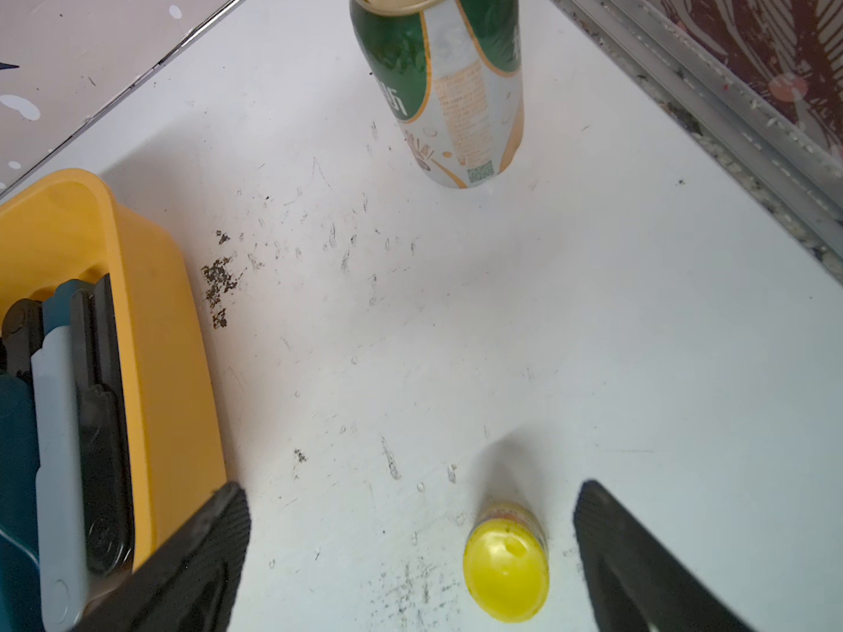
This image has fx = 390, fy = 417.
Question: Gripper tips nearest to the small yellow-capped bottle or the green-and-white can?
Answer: small yellow-capped bottle

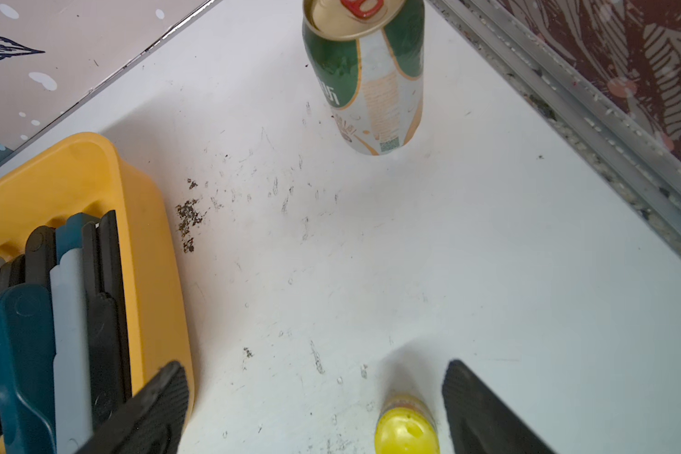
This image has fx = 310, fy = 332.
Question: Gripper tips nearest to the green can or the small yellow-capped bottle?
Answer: small yellow-capped bottle

